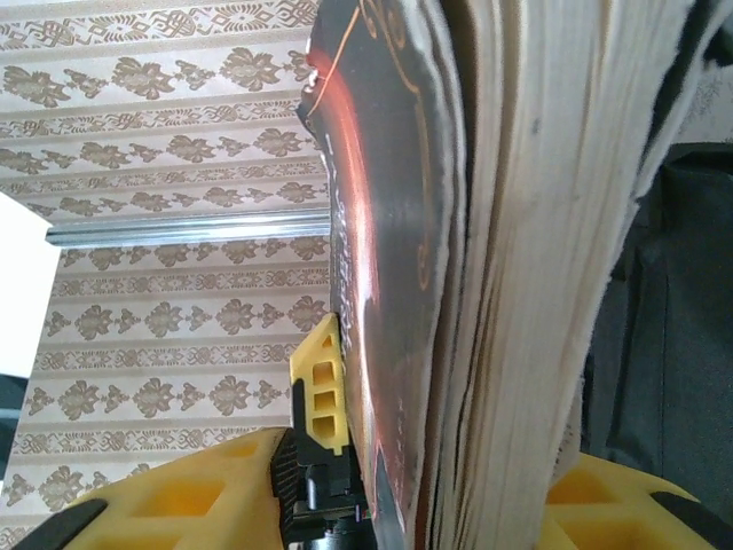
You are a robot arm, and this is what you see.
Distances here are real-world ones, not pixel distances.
dist point (620, 312) to point (556, 281) = 32.8 cm
proximity winner point (620, 312) vs point (574, 309) = point (574, 309)
nearer item, point (56, 270) vs point (435, 482) = point (435, 482)
depth of point (556, 281) = 5.3 cm
lens-to-point (202, 487) distance = 7.2 cm
dist point (56, 270) to point (435, 482) = 103.0 cm
point (455, 281) camera distance = 5.6 cm
